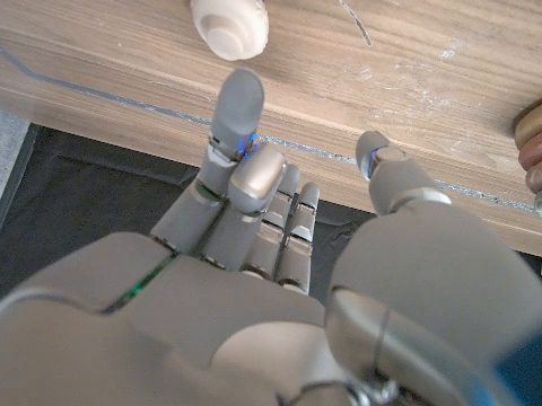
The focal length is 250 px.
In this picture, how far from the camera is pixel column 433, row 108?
0.213 meters
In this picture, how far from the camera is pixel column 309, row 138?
0.316 meters
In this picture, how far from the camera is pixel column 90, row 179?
0.568 meters
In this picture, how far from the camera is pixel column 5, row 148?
0.548 meters
